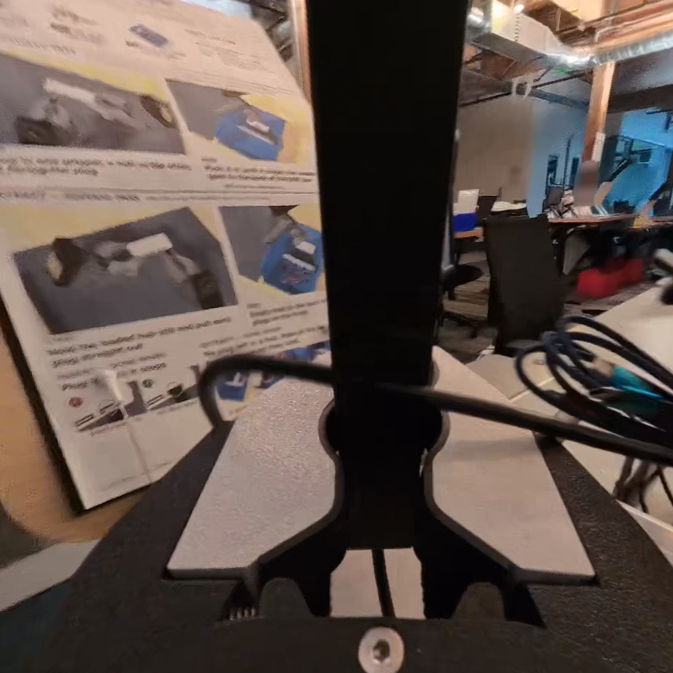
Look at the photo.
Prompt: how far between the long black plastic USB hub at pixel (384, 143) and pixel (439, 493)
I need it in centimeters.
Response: around 6.2 cm

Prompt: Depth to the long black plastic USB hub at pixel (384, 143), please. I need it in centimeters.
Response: around 6.4 cm

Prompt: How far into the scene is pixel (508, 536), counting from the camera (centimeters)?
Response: around 6.1 cm

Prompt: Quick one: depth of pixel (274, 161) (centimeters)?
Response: around 38.4 cm

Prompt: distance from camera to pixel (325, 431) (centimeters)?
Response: around 9.2 cm

